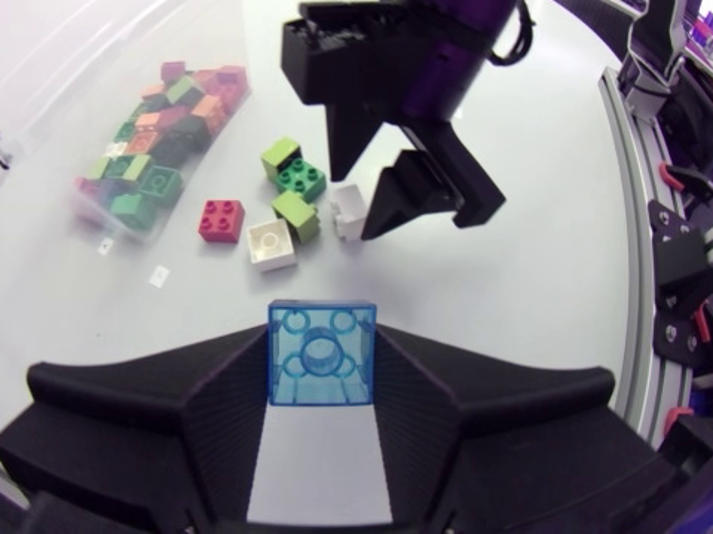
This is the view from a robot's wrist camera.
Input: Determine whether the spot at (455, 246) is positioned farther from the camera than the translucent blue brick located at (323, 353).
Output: yes
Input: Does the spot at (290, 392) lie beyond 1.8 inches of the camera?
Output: yes
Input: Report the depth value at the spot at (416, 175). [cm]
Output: 16.8 centimetres
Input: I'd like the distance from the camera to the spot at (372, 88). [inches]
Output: 5.5 inches
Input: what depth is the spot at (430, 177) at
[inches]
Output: 6.6 inches
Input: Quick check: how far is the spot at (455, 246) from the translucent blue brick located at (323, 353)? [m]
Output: 0.200 metres
